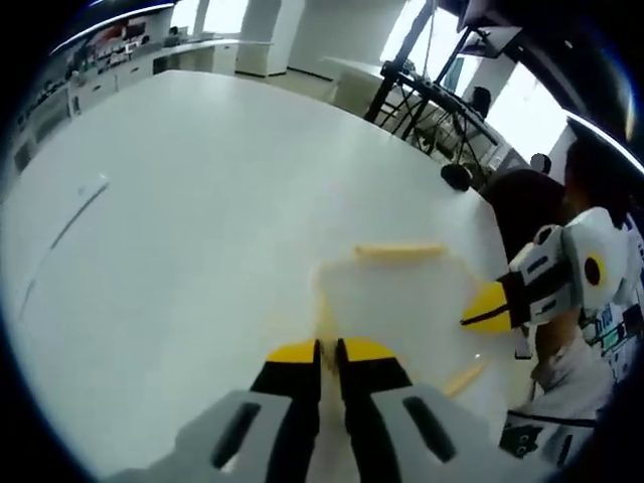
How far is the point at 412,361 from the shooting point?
0.462 feet

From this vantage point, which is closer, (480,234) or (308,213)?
(308,213)

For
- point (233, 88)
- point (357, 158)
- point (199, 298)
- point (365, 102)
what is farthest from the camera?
point (365, 102)

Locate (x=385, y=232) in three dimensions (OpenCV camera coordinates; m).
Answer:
(0.062, -0.008, 0.219)

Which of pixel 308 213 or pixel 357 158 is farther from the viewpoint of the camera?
pixel 357 158

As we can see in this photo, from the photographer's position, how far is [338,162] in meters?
0.270

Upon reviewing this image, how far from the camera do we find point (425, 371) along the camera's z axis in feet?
0.441

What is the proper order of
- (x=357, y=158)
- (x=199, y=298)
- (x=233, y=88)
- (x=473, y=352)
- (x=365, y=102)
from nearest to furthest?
(x=199, y=298)
(x=473, y=352)
(x=357, y=158)
(x=233, y=88)
(x=365, y=102)

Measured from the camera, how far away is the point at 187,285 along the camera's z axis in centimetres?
12.9

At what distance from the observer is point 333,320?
14.9 centimetres

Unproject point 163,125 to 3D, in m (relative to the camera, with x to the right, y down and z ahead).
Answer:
(-0.263, -0.186, 0.226)

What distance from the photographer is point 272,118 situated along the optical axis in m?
0.302

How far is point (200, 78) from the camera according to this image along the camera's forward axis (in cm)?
38.5

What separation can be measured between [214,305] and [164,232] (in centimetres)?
8.2

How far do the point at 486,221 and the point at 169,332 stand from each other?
1.614ft

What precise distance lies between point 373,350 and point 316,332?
0.063m

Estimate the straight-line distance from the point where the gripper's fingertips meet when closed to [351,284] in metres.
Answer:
0.054

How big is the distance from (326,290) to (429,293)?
0.106 m

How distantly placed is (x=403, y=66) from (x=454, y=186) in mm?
400

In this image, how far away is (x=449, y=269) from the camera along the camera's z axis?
218mm

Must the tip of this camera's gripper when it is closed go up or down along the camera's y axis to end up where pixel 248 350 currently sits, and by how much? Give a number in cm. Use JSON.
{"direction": "down", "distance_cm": 2.2}

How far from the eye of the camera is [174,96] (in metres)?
0.295

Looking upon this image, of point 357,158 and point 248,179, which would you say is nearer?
point 248,179

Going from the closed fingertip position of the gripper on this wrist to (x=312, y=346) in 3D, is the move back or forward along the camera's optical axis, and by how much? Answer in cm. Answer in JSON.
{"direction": "back", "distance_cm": 2.9}

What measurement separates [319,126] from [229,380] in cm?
36.2

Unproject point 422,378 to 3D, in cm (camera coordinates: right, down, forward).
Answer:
(7.6, 11.0, 13.0)

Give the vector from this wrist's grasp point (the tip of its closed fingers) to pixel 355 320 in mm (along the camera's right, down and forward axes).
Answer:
(25, 11, 29)
